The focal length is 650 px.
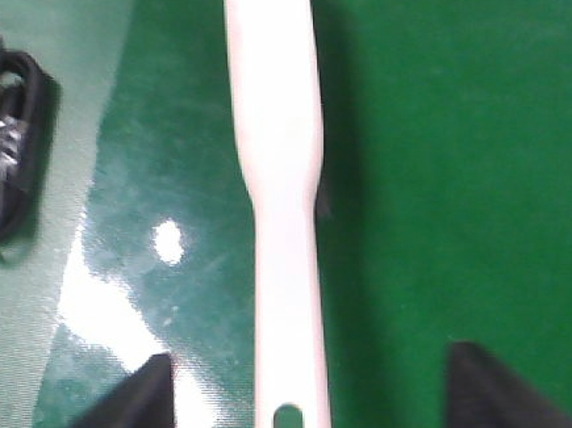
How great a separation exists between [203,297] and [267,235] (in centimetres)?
7.7

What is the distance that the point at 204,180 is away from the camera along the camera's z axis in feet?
1.093

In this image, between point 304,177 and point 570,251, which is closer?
point 304,177

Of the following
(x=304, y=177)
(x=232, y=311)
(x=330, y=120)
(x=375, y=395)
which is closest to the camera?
(x=304, y=177)

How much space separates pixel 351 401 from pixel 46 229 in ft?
0.570

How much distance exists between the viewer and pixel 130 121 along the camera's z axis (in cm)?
35.1

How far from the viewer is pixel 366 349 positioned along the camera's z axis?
0.293 m

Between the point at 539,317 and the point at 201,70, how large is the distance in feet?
0.703

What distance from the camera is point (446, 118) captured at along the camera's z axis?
33.1 cm

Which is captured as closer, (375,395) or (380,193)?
(375,395)

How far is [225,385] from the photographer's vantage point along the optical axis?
0.295 metres

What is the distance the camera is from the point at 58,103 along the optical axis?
1.181ft

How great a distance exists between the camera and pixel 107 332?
1.014ft

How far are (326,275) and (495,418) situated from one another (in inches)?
8.56

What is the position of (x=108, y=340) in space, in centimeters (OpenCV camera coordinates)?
(-8.3, 6.0, 30.7)

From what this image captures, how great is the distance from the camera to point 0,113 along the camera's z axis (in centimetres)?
34.4

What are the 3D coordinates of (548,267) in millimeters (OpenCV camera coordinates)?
(122, 25, 299)

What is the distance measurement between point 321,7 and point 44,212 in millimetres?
186

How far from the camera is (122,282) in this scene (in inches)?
12.49

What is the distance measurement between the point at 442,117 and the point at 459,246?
0.070 meters

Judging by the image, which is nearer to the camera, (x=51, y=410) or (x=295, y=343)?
(x=295, y=343)

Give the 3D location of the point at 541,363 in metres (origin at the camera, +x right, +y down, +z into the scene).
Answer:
(0.113, 0.066, 0.284)

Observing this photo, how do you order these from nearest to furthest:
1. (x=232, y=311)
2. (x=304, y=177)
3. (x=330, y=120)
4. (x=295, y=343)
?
(x=295, y=343) → (x=304, y=177) → (x=232, y=311) → (x=330, y=120)
